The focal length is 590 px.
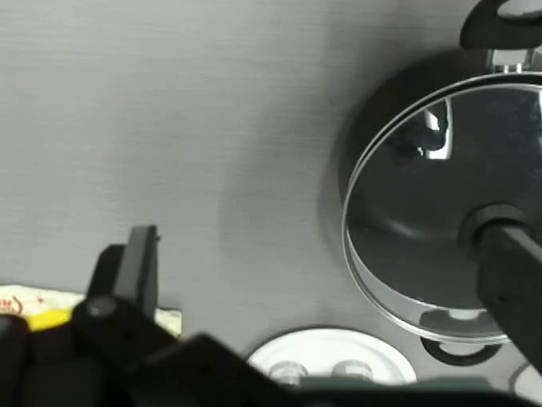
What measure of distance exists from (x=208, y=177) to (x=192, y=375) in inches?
22.95

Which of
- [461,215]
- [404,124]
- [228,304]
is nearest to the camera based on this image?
[404,124]

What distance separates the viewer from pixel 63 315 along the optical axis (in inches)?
30.66

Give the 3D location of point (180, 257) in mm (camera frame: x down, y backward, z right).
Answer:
(67, -727, -113)

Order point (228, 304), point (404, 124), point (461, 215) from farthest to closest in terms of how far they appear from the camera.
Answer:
point (228, 304)
point (461, 215)
point (404, 124)

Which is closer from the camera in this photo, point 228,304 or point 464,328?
point 464,328

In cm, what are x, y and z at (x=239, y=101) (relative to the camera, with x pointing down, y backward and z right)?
(-10.8, -61.9, -3.4)

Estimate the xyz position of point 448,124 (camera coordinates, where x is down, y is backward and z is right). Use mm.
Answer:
(-72, -546, 158)

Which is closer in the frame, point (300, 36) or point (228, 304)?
point (300, 36)

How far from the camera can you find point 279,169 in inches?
25.99

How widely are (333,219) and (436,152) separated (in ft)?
0.553

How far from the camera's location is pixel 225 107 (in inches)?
24.52

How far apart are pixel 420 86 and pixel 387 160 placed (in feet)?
0.249

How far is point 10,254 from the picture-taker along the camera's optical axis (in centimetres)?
73.6

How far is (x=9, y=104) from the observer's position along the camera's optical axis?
2.050 feet

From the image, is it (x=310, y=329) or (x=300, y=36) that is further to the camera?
(x=310, y=329)

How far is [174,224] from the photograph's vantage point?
70.2 centimetres

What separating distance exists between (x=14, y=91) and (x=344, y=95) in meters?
0.355

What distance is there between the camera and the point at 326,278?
73.9 centimetres

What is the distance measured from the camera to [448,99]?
510mm

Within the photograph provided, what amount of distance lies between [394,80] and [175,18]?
0.734 feet

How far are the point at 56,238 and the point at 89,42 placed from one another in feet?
0.862

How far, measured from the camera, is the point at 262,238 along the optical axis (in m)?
0.709
